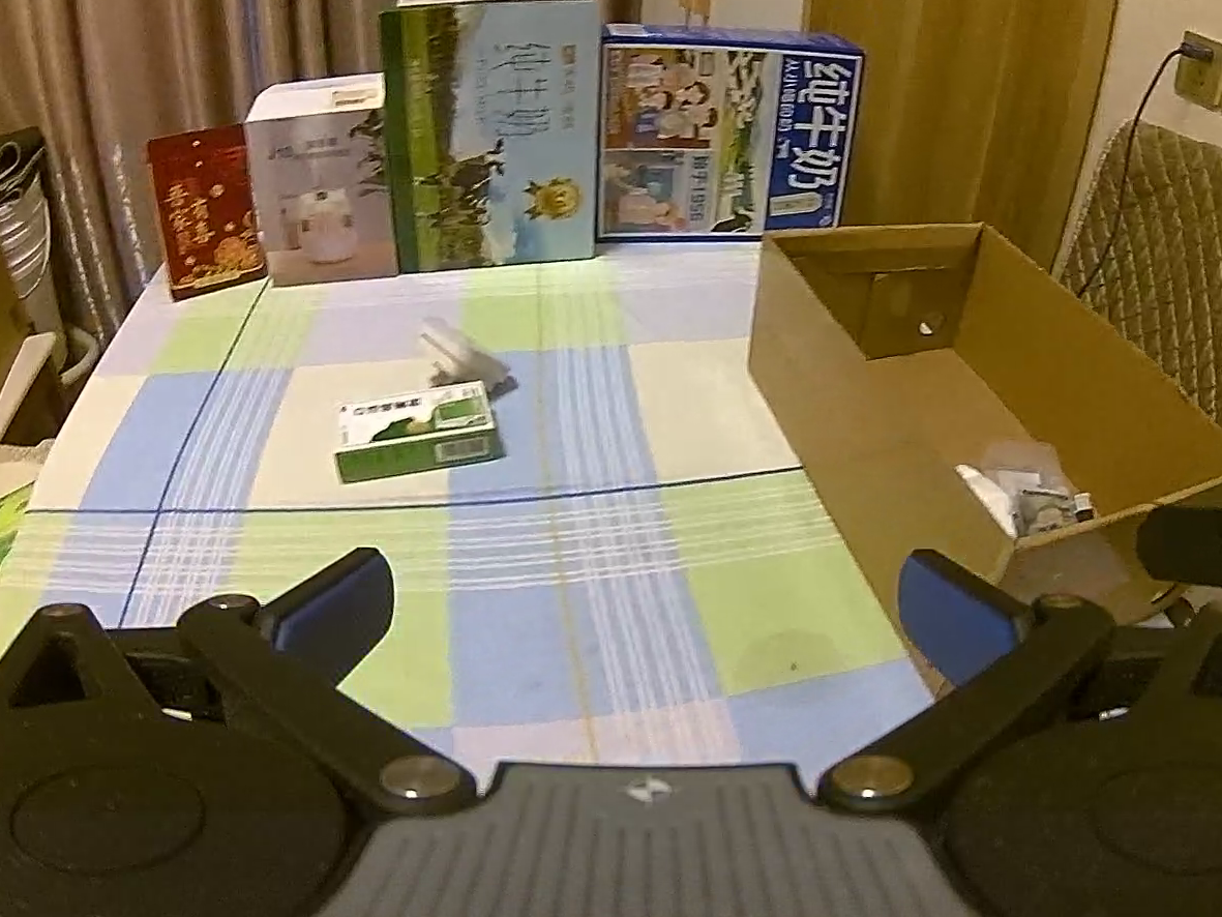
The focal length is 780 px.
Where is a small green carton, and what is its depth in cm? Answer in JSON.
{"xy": [435, 427], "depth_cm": 51.7}
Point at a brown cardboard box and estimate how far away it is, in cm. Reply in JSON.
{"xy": [905, 349], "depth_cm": 66.5}
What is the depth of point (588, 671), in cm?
40.0
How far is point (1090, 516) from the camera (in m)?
0.44
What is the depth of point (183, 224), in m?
0.65
